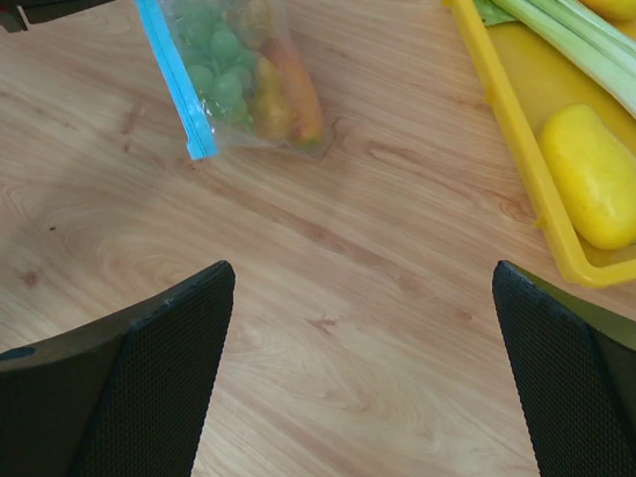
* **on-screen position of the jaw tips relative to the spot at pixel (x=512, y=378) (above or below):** above
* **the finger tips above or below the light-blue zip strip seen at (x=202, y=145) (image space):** below
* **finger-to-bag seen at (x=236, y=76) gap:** 200 mm
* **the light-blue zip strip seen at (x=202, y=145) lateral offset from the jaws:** left: 91 mm
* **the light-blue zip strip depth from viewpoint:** 253 mm
